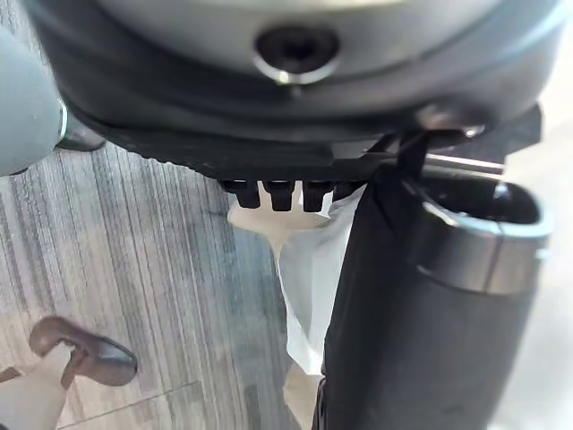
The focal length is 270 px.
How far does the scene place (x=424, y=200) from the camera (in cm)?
4.9

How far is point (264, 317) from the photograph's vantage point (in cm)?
68.2

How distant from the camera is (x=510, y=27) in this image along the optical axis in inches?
1.58

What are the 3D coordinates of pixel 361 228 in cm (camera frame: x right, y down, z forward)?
(1.6, 0.0, 6.5)

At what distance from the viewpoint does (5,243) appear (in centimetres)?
48.1

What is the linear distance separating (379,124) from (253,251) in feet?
2.002

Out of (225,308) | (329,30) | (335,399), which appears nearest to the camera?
(329,30)

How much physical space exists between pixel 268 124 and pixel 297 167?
0.086ft

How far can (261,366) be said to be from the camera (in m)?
0.700

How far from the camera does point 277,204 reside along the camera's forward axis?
0.457ft

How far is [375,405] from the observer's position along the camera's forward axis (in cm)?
6.0

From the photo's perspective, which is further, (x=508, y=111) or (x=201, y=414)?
(x=201, y=414)

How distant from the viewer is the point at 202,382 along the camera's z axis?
0.648 metres

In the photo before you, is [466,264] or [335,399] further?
[335,399]

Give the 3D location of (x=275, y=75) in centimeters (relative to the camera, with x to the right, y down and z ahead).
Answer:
(-0.4, -2.6, 4.5)

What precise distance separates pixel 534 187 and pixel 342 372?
0.130m

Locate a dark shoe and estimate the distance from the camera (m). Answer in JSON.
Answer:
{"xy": [89, 354], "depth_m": 0.550}
